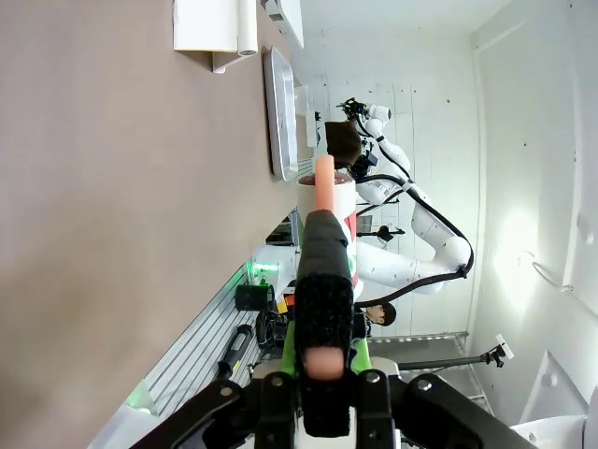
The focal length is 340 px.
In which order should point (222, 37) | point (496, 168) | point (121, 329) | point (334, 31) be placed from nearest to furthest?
point (121, 329) → point (222, 37) → point (496, 168) → point (334, 31)

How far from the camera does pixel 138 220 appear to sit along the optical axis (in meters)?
0.305

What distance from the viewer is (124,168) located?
0.280m

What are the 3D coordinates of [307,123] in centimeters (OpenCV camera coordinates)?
(7.9, -93.2, 290.4)

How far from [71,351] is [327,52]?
4300 mm

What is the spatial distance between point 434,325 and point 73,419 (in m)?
4.605

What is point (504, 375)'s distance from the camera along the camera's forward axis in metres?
2.783

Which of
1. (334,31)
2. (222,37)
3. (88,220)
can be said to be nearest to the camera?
(88,220)

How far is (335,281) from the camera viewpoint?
0.329ft

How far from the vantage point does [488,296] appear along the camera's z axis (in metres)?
3.438

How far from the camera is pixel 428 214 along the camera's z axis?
3.759 feet

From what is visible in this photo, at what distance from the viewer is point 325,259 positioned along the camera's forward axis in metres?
0.111

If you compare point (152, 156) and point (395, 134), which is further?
point (395, 134)

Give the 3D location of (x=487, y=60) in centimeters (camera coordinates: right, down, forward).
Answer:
(203.8, -182.8, 295.4)

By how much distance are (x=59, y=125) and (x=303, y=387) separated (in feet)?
0.775

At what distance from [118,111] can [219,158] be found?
249 millimetres

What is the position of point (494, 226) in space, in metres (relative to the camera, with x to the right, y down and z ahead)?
(2.144, -0.029, 3.293)

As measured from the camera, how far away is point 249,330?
96.8 cm

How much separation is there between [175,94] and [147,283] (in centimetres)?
22.4

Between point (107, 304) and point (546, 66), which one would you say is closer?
point (107, 304)

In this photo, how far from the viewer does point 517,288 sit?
272.2cm

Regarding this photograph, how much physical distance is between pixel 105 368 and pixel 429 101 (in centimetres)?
412.4
